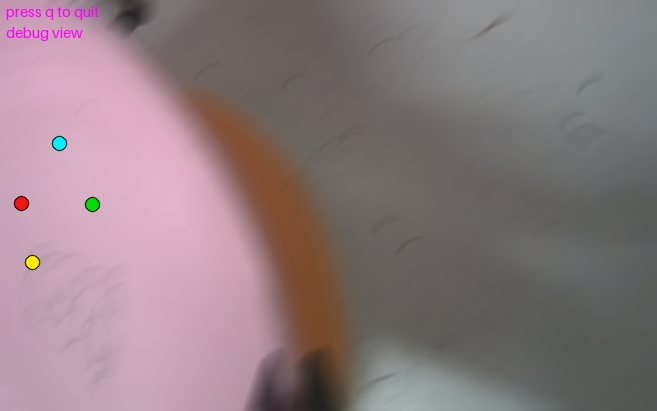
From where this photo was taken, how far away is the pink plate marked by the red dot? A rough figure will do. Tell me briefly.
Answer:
About 0.13 metres.
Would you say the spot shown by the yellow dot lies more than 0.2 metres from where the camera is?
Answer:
nope
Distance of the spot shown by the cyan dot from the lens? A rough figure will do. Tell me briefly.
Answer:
Roughly 0.12 metres from the viewpoint.
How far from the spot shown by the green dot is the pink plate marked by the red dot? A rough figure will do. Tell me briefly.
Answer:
Roughly 0.04 metres.
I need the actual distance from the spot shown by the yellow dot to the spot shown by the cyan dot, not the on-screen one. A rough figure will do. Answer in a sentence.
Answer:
That's roughly 0.05 metres.
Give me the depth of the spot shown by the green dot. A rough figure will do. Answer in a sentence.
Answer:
That's 0.12 metres.
